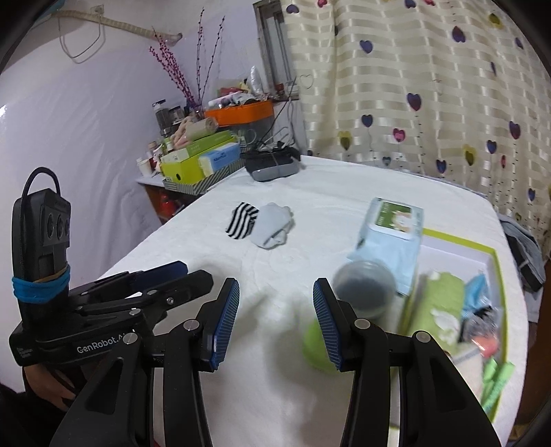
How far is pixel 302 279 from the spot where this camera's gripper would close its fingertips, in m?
0.17

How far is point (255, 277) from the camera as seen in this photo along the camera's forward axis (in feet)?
1.00

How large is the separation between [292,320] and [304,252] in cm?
11.7

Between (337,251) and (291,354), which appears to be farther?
(337,251)

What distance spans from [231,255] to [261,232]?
0.216 ft

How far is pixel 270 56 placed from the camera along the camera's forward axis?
0.72m

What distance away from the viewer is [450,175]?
0.51m

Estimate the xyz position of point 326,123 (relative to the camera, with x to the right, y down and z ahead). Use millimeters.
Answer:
(178, -365, 641)

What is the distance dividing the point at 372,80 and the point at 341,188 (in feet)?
1.37

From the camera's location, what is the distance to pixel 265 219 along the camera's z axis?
346 millimetres

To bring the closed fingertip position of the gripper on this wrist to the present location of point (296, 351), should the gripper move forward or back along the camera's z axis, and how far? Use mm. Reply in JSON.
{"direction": "forward", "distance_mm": 76}

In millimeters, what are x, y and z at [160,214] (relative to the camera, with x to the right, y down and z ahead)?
(-681, -95, 1150)

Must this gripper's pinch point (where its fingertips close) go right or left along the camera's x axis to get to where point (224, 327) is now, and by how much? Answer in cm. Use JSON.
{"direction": "left", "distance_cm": 2.2}

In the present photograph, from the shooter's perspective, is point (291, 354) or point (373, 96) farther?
point (373, 96)

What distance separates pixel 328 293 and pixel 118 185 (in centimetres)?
123.6

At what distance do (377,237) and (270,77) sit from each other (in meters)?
0.89

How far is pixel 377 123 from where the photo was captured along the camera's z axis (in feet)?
1.90

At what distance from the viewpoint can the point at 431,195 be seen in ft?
1.27

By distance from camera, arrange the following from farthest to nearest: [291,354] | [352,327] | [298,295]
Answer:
[298,295], [291,354], [352,327]

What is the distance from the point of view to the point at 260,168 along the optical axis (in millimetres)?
535

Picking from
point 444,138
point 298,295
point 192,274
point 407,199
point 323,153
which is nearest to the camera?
point 192,274

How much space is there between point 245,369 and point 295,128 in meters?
0.87

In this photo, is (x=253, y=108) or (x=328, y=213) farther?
(x=253, y=108)

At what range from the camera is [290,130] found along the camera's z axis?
2.786 ft

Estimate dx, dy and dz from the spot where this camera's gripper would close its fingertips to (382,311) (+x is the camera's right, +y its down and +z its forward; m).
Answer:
(0.100, 0.039, 0.040)

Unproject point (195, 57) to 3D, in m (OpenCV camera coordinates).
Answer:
(-0.409, -0.895, 0.767)

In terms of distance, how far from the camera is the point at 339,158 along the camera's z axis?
70.1 centimetres
